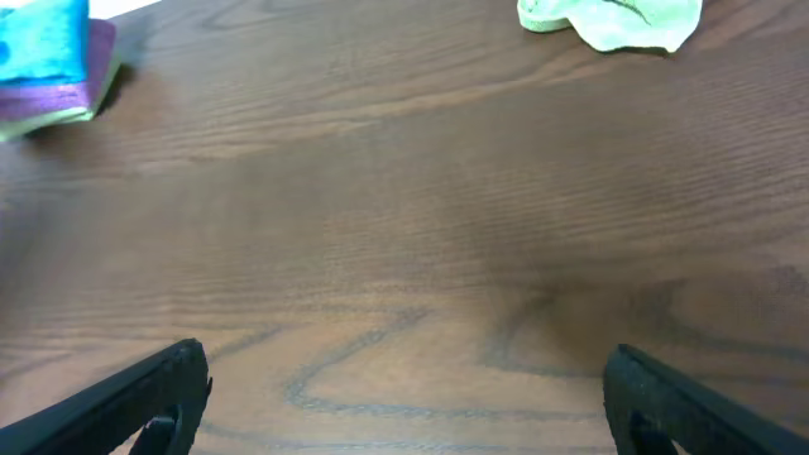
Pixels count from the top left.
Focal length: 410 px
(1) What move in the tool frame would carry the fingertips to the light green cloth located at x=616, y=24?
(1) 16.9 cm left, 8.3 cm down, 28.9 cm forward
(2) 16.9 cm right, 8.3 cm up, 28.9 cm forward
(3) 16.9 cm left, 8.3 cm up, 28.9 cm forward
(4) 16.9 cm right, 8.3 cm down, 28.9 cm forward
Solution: (2)
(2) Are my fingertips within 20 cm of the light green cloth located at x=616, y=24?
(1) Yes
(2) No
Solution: (2)
